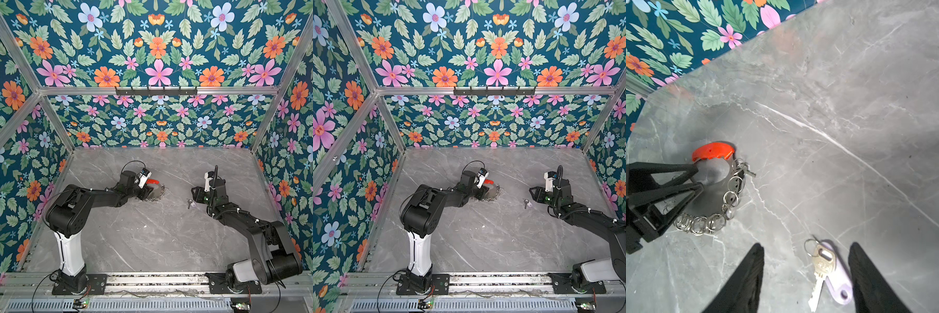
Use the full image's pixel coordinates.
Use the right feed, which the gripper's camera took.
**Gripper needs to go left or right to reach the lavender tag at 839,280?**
Right.

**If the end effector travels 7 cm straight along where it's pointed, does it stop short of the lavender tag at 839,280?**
Nope.

